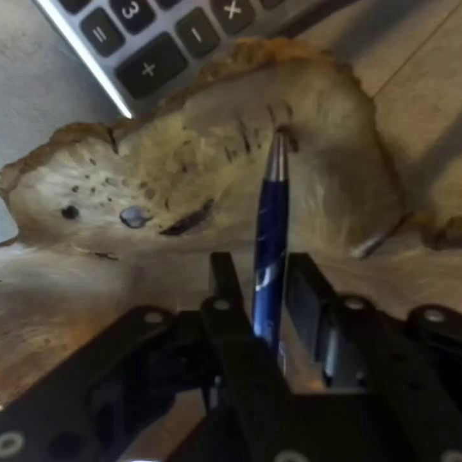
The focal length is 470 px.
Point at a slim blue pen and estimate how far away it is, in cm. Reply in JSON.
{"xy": [273, 212], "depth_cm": 15.6}
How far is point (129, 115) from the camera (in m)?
0.187
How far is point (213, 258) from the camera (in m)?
0.161
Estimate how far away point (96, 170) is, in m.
0.152
